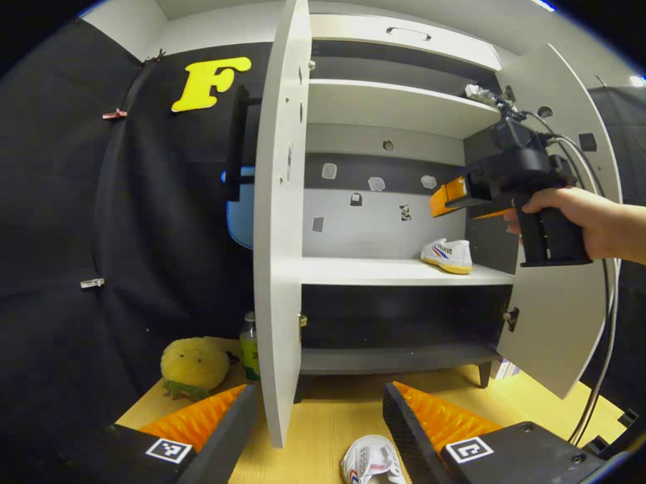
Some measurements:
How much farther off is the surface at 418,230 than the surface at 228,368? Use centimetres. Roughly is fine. approximately 11 cm
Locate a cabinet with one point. 397,106
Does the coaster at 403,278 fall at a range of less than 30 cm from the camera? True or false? I don't see any coaster in this image.
